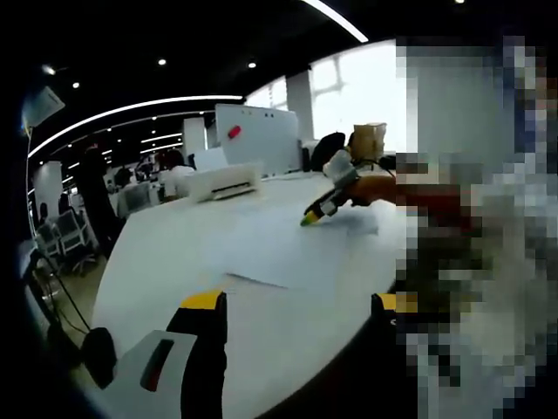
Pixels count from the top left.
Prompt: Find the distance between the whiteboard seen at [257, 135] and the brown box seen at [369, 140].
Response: 3.3 feet

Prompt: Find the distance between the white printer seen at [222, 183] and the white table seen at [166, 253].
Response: 2.0 feet

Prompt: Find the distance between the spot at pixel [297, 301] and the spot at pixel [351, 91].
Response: 10.0 feet

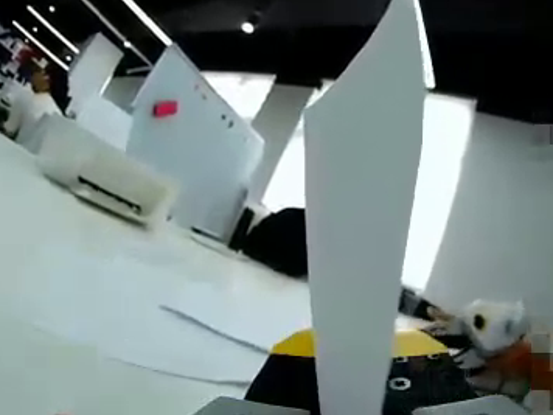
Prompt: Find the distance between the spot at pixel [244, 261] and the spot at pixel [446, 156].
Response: 6.9 feet

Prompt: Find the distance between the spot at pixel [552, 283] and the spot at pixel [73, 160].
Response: 9.0 feet

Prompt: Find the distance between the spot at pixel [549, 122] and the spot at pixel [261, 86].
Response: 10.7 feet

